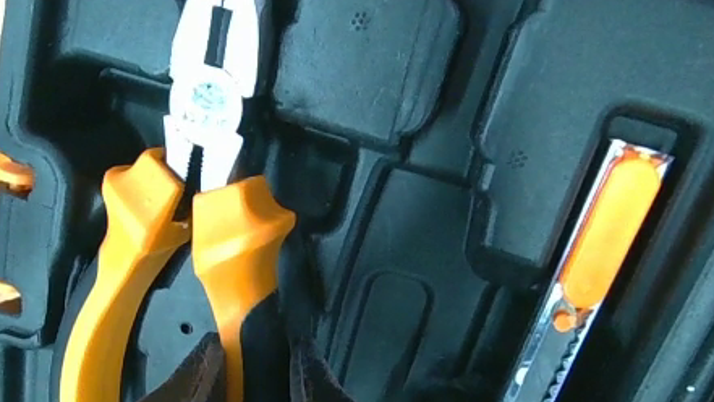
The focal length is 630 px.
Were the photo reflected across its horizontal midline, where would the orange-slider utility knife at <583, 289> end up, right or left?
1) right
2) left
1

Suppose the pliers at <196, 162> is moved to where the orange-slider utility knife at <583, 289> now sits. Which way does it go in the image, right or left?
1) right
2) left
1

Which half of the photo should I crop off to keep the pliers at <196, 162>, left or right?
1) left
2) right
2

